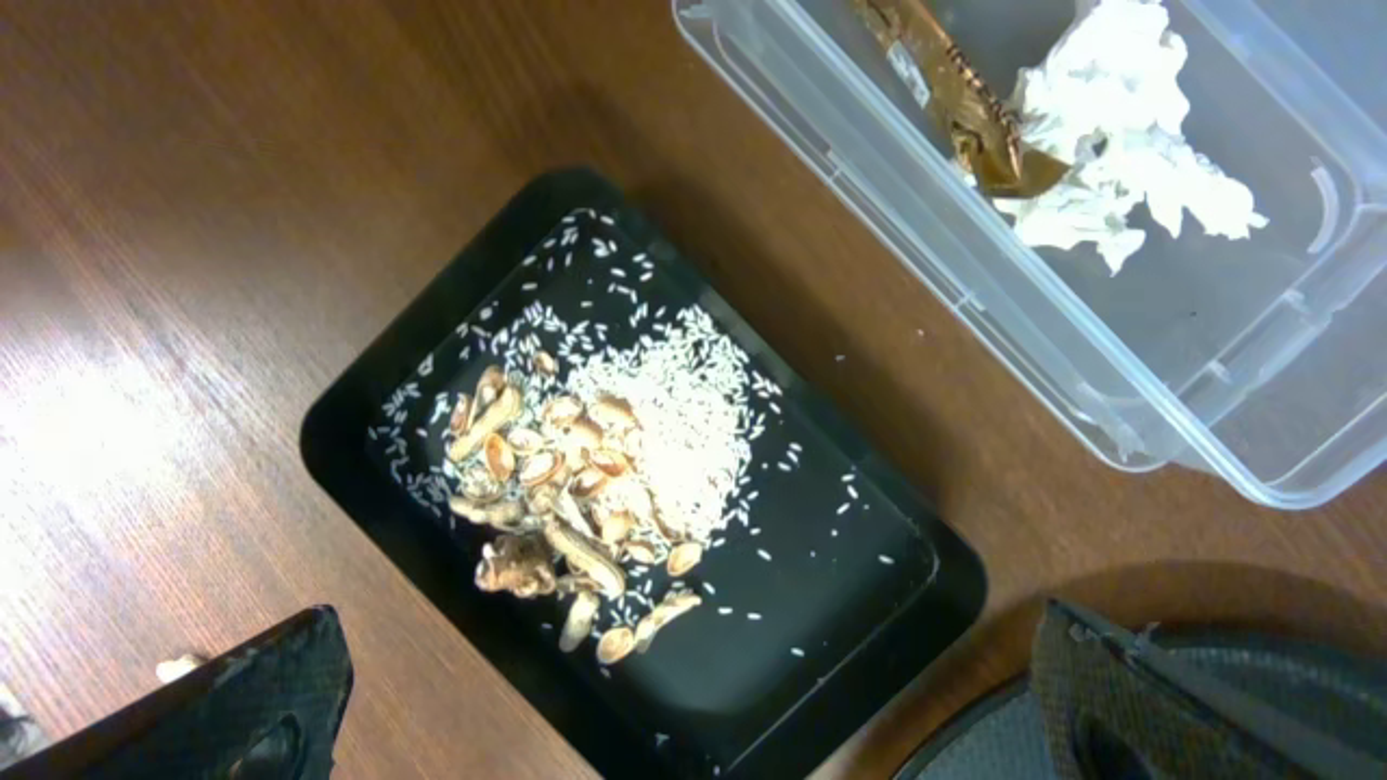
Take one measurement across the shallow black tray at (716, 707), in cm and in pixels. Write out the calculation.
Actual size ≈ 27.4 cm
Edge pixels: (423, 294), (853, 728)
Apparent size = sqrt((853 - 423)^2 + (728 - 294)^2) = 611 px
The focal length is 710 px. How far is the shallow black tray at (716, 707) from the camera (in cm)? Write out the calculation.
Depth = focal length * actual size / apparent size = 710 * 27.4 / 611 = 31.8 cm
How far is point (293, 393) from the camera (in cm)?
35.5
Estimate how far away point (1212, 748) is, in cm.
6.3
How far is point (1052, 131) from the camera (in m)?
0.298
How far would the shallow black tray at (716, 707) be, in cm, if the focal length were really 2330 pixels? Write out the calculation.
Depth = focal length * actual size / apparent size = 2330 * 27.4 / 611 = 104.5 cm
